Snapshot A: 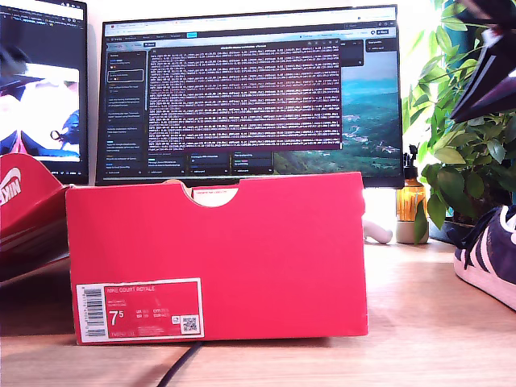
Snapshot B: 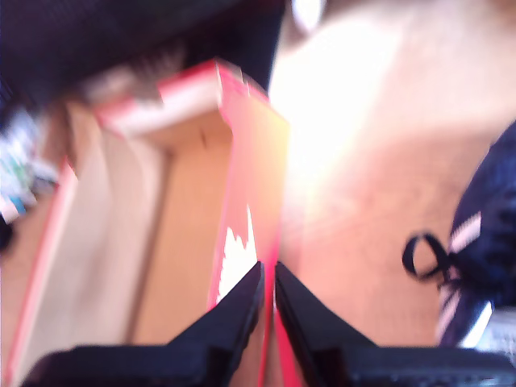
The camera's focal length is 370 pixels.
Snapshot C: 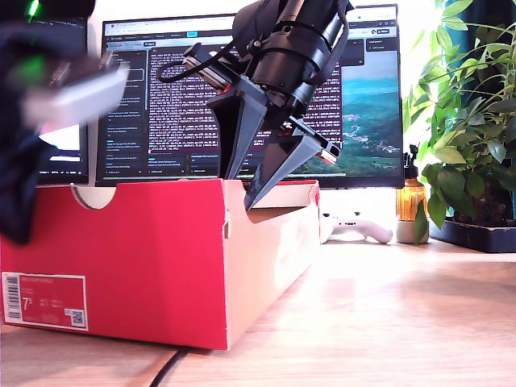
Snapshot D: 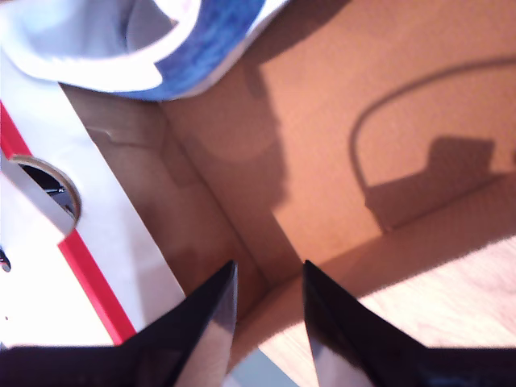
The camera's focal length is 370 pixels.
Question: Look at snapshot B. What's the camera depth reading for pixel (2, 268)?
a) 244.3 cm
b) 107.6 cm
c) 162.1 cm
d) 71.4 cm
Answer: d) 71.4 cm

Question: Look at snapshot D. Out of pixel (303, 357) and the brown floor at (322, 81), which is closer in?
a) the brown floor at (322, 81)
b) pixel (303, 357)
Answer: a) the brown floor at (322, 81)

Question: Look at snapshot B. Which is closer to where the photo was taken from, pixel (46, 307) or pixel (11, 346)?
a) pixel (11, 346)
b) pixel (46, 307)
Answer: b) pixel (46, 307)

